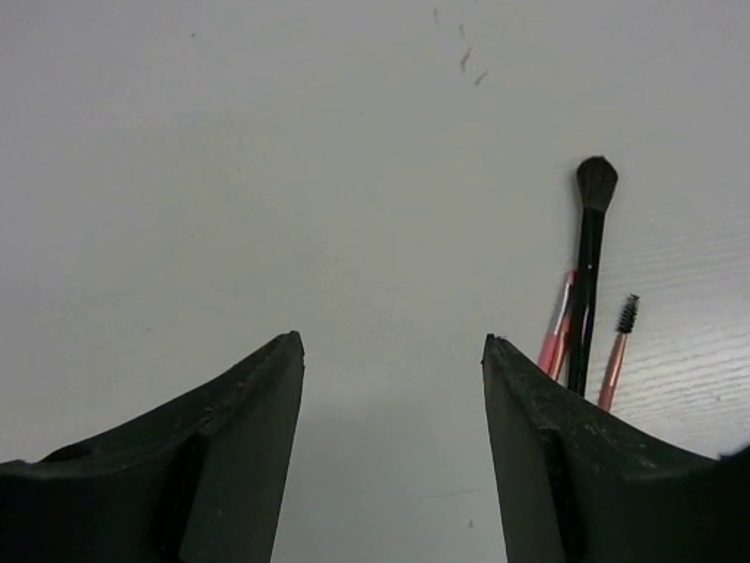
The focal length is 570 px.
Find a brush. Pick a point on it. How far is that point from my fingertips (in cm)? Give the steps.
Where the fingertips would meet: pixel (391, 347), depth ≈ 14.9 cm
Brush: pixel (595, 176), depth ≈ 32.3 cm
Ahead = object depth - fingertip depth = 32.3 - 14.9 = 17.4 cm
Right of the fingertips ≈ 10.7 cm
Down from the fingertips ≈ -7.5 cm
Distance = sqrt(ahead^2 + right^2 + down^2) = sqrt(17.4^2 + 10.7^2 + (-7.5)^2) = 21.8 cm
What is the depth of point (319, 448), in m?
0.318
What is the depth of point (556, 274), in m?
0.323
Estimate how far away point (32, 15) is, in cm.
42.5
